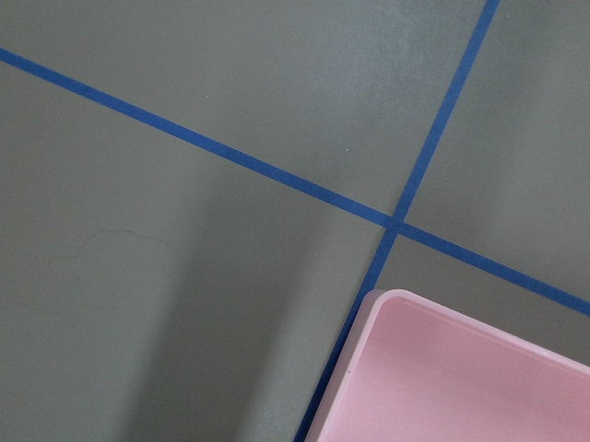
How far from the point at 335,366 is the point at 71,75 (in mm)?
330

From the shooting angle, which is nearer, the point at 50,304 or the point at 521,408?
the point at 521,408

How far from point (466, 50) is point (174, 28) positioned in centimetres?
24.5

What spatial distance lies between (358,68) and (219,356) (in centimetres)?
26.3

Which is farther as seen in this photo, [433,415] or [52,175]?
[52,175]

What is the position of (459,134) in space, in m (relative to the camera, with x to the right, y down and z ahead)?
(0.133, -0.069, 0.347)

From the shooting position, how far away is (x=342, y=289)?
345 millimetres

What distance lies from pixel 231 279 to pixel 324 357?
98 millimetres

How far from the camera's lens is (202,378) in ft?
1.135

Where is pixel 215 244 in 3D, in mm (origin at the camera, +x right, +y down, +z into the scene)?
(-67, 21, 351)

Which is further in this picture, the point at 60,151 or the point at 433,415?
the point at 60,151

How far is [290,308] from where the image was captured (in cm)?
34.6

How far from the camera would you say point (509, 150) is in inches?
13.57

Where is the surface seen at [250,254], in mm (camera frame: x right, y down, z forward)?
(-38, 29, 350)

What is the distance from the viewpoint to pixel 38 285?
356 mm

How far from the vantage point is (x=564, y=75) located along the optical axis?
0.346m

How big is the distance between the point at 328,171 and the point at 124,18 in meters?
0.219

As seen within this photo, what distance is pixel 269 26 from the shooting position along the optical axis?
1.178 ft

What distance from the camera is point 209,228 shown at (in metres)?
0.352

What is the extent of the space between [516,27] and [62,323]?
449mm

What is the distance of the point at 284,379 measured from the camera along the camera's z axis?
34.3cm
